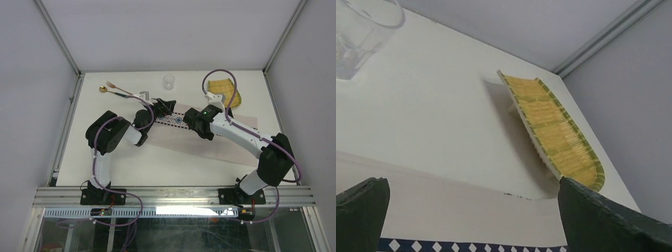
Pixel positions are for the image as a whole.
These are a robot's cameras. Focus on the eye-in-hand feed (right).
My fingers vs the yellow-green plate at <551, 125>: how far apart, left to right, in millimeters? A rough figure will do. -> right: 128 millimetres
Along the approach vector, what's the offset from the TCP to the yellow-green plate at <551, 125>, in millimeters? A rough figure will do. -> 262 millimetres
